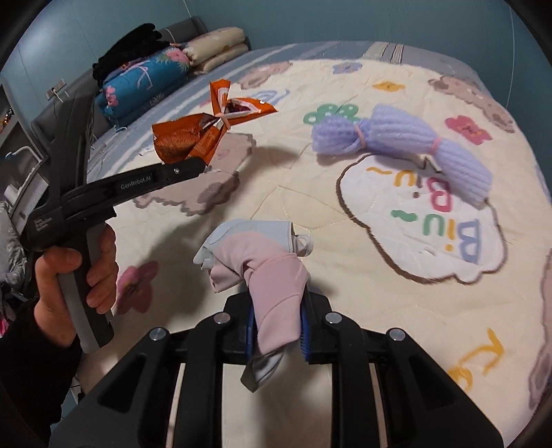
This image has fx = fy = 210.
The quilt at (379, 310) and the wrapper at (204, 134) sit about 229 mm from each other.
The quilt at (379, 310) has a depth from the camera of 138 mm.
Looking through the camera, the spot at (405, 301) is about 134 mm away.
